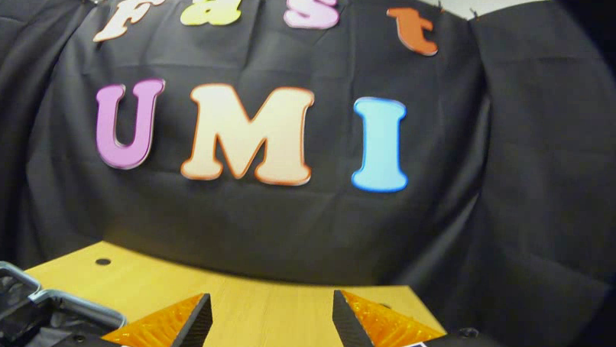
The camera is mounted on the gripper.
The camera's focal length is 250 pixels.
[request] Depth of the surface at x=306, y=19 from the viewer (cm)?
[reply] 68.5 centimeters
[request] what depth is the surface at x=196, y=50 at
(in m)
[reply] 0.642 meters
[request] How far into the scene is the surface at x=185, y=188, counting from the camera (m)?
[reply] 0.632 meters
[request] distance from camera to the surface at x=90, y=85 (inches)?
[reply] 23.3 inches
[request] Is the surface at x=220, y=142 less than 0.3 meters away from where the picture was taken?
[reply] no
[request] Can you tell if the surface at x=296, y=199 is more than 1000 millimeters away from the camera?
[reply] no
